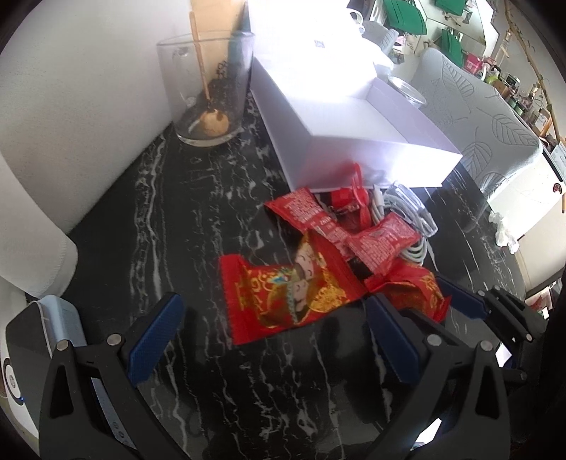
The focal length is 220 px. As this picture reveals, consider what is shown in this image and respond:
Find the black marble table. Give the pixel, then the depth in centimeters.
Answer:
(177, 226), 14.9 centimeters

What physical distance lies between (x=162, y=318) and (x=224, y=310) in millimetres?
46

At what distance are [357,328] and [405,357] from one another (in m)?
0.067

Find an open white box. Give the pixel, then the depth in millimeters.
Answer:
(357,142), 143 millimeters

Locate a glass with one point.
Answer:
[207, 88]

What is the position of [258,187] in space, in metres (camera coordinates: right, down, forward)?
(-0.014, -0.034, 0.179)

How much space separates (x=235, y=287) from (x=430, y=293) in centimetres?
12.1

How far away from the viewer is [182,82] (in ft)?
0.433

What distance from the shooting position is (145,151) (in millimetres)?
188

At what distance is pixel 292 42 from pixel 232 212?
0.966 ft

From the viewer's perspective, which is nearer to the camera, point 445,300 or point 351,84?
point 445,300

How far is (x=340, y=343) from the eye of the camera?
0.395 feet

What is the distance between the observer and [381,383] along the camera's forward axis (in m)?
0.106

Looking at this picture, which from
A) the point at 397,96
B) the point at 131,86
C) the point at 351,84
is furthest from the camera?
the point at 351,84

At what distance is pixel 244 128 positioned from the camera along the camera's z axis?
0.734ft

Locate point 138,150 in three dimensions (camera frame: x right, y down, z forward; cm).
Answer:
(-13.9, -7.9, 18.0)

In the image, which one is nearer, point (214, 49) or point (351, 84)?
point (214, 49)

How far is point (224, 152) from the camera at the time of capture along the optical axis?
0.648ft

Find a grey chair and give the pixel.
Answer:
[478, 120]

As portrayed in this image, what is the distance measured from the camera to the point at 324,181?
0.572 feet

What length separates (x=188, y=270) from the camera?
0.133m
